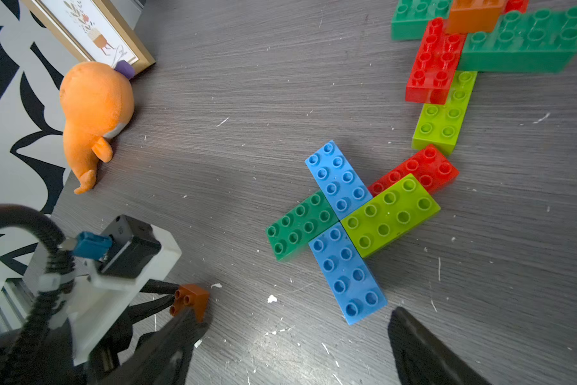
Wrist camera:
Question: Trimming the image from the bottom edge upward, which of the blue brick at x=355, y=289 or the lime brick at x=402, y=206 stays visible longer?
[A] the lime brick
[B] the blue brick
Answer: A

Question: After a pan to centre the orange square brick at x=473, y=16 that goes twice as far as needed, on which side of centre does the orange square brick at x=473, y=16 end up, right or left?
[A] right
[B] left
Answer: B

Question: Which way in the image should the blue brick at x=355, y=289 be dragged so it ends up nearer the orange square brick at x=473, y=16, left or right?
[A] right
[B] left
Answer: A

